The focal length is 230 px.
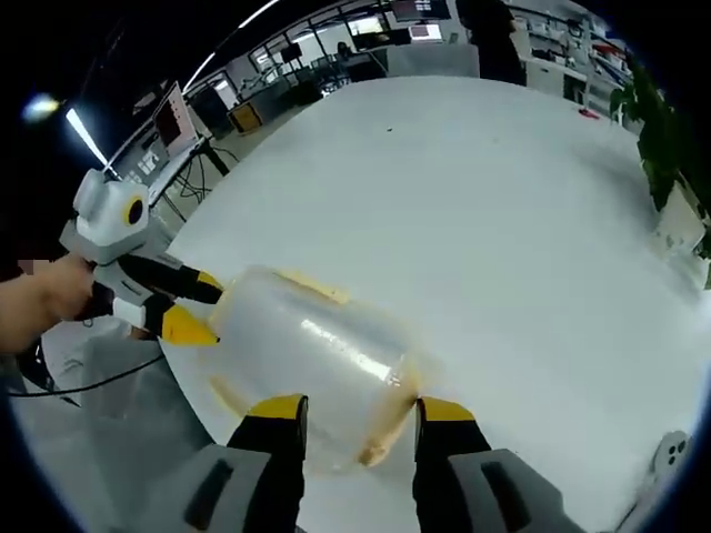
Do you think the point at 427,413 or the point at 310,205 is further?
the point at 310,205

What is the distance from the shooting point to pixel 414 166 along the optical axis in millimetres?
311

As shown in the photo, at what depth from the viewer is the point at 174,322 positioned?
0.140 m

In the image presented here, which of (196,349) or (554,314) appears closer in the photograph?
(554,314)

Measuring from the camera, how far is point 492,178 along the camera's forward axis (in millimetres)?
255

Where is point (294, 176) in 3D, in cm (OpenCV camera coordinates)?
(-12.0, -21.1, 40.8)

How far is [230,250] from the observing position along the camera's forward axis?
358 mm

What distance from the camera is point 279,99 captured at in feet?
11.452

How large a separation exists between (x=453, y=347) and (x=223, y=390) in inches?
10.19

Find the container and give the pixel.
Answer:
[311, 355]

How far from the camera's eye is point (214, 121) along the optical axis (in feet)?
11.636

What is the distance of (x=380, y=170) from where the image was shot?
1.077ft

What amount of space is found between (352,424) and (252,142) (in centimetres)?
426.7

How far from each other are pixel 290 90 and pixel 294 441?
553.6 cm

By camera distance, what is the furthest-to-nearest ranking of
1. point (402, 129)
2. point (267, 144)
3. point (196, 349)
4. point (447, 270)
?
point (267, 144) > point (402, 129) > point (196, 349) > point (447, 270)

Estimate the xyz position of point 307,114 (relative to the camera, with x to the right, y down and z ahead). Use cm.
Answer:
(-17.4, -59.6, 65.1)

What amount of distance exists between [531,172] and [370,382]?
348 mm

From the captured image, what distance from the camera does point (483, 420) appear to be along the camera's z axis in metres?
0.142
